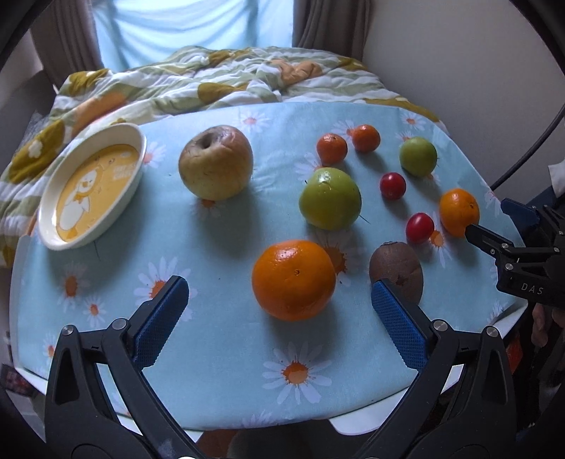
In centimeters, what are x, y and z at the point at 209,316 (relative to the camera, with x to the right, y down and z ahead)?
(-5.8, 8.2, 15.8)

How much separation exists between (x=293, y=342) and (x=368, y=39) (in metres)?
1.496

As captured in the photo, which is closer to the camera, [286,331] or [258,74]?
[286,331]

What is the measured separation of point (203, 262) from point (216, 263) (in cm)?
1.3

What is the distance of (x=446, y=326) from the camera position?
0.193 feet

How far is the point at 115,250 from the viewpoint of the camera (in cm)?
17.9

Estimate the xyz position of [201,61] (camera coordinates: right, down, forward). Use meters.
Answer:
(-0.384, -0.750, 0.806)

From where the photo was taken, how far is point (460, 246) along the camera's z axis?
0.199 metres

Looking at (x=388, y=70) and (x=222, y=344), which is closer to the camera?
(x=222, y=344)

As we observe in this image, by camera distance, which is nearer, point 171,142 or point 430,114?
point 171,142

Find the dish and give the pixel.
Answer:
[93, 184]

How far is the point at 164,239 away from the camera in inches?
7.48

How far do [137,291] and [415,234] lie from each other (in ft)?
0.894

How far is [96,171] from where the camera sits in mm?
225

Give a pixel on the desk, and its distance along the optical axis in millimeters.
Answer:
[219,388], 126 millimeters

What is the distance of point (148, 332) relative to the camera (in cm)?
6.5

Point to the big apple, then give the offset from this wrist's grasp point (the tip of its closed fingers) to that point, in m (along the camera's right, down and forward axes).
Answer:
[216, 162], offset (-0.052, -0.078, 0.036)

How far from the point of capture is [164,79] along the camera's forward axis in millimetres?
672

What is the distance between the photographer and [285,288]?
0.128 meters

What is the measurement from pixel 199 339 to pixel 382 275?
0.155 meters
